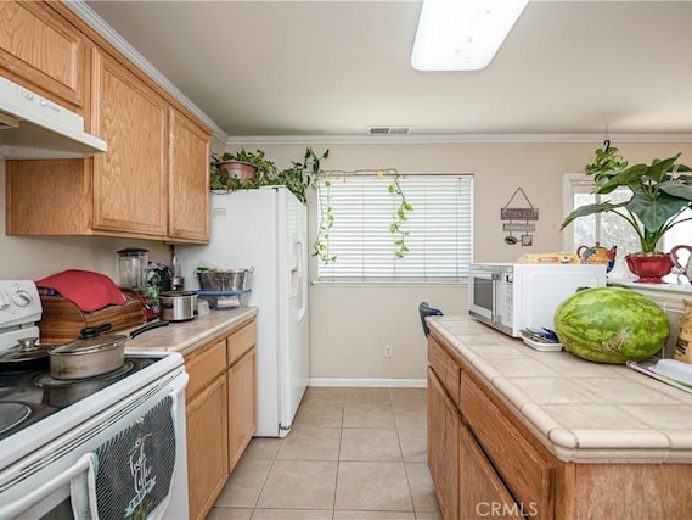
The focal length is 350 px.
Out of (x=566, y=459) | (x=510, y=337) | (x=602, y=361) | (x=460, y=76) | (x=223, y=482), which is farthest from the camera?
(x=460, y=76)

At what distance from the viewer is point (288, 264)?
2.54 meters

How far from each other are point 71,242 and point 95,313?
486 millimetres

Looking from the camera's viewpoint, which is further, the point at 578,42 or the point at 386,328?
the point at 386,328

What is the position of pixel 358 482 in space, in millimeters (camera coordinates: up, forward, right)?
(-1296, 2016, 70)

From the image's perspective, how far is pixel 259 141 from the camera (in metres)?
3.41

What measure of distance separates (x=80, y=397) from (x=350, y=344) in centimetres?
269

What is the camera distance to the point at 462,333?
1.57m

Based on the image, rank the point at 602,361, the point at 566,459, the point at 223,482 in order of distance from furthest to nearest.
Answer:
1. the point at 223,482
2. the point at 602,361
3. the point at 566,459

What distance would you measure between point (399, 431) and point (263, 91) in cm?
267

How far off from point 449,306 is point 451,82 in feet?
6.61

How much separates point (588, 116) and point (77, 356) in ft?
12.1

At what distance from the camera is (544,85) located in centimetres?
238

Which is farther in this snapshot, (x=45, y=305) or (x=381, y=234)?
(x=381, y=234)

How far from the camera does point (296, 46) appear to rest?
1.93 meters

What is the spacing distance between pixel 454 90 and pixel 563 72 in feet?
2.18

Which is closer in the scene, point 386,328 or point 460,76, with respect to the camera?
point 460,76

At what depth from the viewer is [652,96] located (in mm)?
2548

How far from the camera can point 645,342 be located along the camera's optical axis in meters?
1.03

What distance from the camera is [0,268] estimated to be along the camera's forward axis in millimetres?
1394

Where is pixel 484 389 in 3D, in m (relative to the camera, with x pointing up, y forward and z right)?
(-0.41, 1.10, 0.44)

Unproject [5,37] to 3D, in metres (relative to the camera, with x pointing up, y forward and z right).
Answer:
(0.69, 1.06, -1.05)

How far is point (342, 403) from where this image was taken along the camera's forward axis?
307 centimetres
